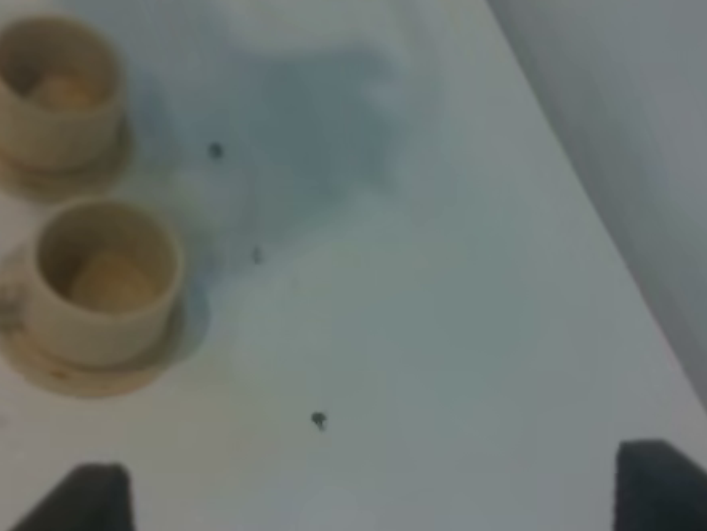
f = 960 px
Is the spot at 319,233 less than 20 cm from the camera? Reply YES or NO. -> NO
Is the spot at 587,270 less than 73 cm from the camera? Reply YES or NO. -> YES
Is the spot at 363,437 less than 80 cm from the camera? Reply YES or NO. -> YES
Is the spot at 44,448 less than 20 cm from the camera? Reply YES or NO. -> NO
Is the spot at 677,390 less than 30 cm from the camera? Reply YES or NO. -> NO
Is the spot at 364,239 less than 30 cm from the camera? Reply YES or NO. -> NO
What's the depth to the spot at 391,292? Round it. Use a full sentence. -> The range from the camera to the spot at 391,292 is 44 cm.
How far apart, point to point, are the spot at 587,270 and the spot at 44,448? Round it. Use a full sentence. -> The vector from the spot at 587,270 to the spot at 44,448 has a length of 28 cm.
